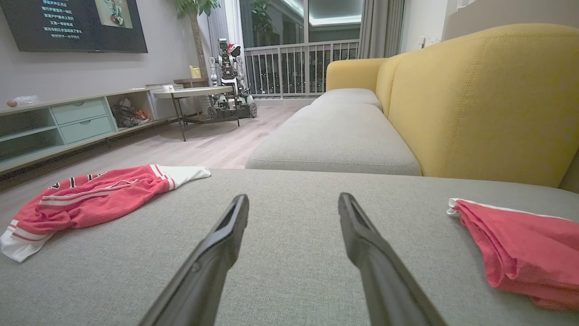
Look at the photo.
- is pixel 450,231 nearer to camera compared to pixel 179,134
1. Yes 2. No
- 1.
- Pixel 279,96 is how far from the camera?
1. 419 centimetres 2. 96 centimetres 3. 201 centimetres
- 1.
- How far is pixel 279,96 from pixel 179,134?
1. 428 centimetres 2. 225 centimetres
- 2.
- Next, the distance between pixel 239,19 and pixel 450,231.
1. 785 centimetres 2. 2377 centimetres 3. 451 centimetres 4. 1366 centimetres
- 3.
- Pick the nearer of pixel 332,31 and pixel 98,50.
1. pixel 332,31 2. pixel 98,50
- 2.
